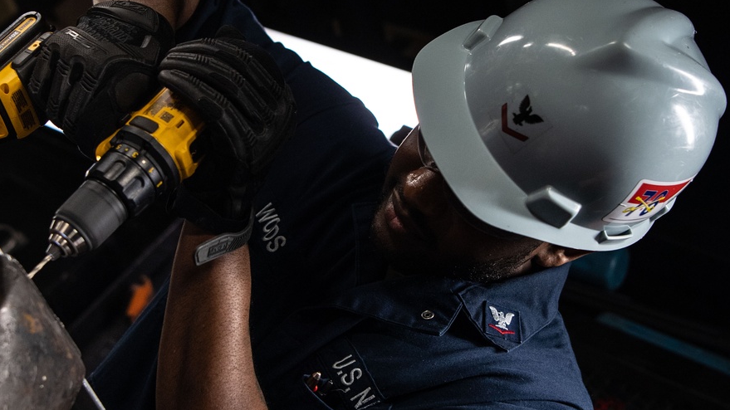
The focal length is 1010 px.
The real width of the black work glove located at (230, 124) is roughly 9.9 cm.
